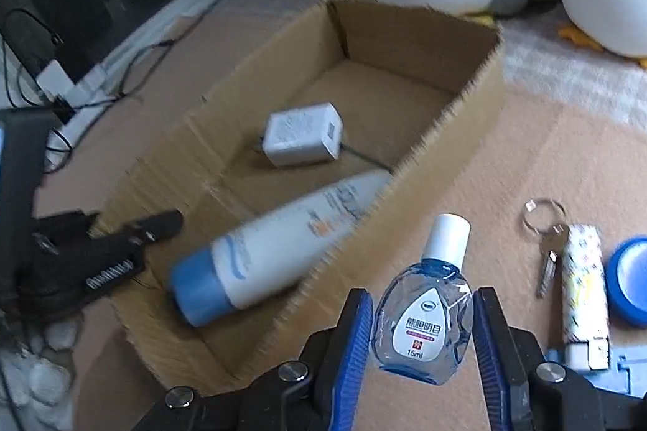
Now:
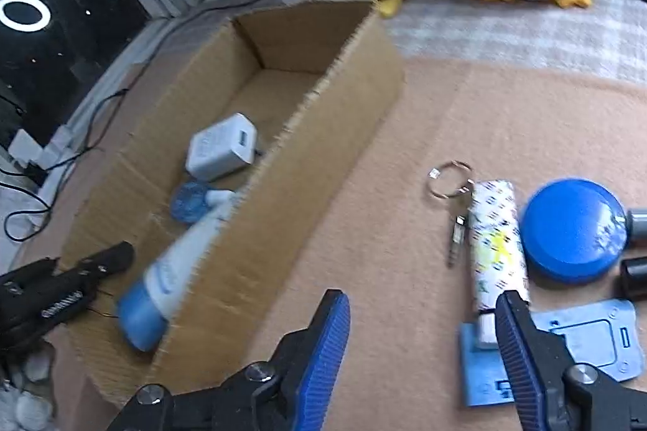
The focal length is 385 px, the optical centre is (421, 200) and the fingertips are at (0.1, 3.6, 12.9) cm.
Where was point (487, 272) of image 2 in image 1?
[578, 308]
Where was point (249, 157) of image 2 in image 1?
[336, 151]
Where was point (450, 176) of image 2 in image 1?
[543, 213]
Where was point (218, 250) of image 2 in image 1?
[340, 256]
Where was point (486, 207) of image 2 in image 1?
[579, 249]
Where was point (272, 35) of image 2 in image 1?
[367, 28]
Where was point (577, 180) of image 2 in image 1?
out of view
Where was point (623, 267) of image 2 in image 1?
out of view
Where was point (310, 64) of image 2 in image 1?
[400, 66]
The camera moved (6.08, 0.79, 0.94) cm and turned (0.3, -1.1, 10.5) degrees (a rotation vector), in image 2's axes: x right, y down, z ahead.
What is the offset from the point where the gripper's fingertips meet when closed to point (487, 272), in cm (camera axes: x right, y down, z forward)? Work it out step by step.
Same point in image 1: (578, 308)
Lens distortion: too large to triangulate
Depth by eye ~ 16.0 cm
Right of the camera = (x - centre x) * depth / focal length = (487 - 421) * 16.0 / 385 = 2.7 cm
Down from the camera = (y - centre y) * depth / focal length = (272 - 200) * 16.0 / 385 = 3.0 cm
Offset = (right, down, depth) - fingertips = (2.7, 3.0, 16.0) - (0.1, 3.6, 12.9) = (2.6, -0.6, 3.1) cm
Between the fingers? no
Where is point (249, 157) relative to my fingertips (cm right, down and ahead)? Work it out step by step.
Same point in image 1: (336, 151)
Lens distortion: too large to triangulate
Depth by eye ~ 24.8 cm
Right of the camera ~ -12.0 cm
Down from the camera ~ -3.0 cm
Offset = (right, down, depth) - fingertips = (-12.0, -3.0, 24.8) - (0.1, 3.6, 12.9) = (-12.1, -6.6, 11.9) cm
Between the fingers? no
